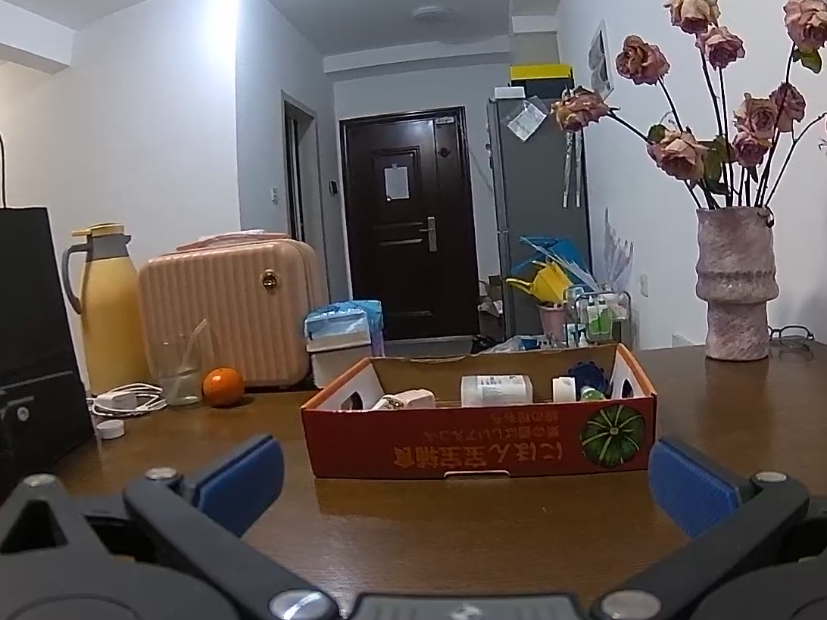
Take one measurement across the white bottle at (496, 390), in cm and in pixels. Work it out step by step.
Real size ≈ 8.2 cm
Endpoints: (459, 392), (531, 390)
Apparent size = √((531 − 459)² + (392 − 390)²) = 72 px
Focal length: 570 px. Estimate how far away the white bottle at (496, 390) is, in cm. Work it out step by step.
Distance = focal length × real size / apparent size = 570 × 8.2 / 72 = 64.9 cm
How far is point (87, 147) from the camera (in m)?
2.877
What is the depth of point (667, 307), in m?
1.883
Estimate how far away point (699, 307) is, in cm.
158.1
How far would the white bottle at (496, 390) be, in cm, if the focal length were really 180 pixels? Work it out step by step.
Distance = focal length × real size / apparent size = 180 × 8.2 / 72 = 20.5 cm
